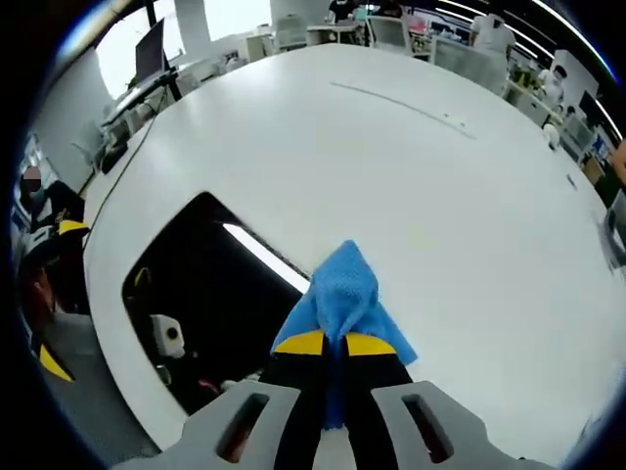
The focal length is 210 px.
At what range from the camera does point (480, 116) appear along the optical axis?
0.309m

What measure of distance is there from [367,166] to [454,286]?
0.477 feet

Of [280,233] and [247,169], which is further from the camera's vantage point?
[247,169]

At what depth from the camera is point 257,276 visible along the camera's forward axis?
148 millimetres

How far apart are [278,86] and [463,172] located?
0.383 metres

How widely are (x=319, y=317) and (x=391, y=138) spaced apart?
9.05 inches

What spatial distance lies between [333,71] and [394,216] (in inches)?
17.38

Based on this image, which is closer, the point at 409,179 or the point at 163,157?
the point at 409,179

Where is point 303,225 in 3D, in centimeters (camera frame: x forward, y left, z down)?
(17.4, 1.8, -1.0)

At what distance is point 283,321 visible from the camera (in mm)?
132

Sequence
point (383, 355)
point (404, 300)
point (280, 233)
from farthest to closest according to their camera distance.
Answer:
point (280, 233) > point (404, 300) > point (383, 355)

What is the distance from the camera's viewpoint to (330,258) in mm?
133

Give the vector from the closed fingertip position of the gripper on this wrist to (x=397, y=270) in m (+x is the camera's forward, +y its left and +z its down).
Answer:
(0.025, -0.045, -0.030)

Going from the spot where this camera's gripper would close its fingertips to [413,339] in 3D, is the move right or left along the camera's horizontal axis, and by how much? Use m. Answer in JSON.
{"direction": "right", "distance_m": 0.052}

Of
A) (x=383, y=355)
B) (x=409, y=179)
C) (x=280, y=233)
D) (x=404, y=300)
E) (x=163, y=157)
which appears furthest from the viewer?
(x=163, y=157)

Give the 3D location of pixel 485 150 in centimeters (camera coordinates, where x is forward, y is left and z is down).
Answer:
(23.7, -26.0, -14.2)

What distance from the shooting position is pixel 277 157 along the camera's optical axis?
21.8 cm

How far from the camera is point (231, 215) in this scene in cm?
17.6

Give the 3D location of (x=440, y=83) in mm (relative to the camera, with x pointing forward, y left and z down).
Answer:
(393, -326, -436)

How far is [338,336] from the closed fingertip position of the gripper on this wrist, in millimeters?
27

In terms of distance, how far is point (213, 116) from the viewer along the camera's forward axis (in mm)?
297

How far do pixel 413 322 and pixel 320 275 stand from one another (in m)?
0.079

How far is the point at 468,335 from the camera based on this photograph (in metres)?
0.123

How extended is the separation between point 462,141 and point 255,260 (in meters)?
0.326

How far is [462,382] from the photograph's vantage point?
10.5 centimetres

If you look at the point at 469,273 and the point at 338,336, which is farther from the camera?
the point at 469,273

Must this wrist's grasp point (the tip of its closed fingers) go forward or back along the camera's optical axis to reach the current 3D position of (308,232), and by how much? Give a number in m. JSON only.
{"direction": "forward", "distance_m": 0.043}
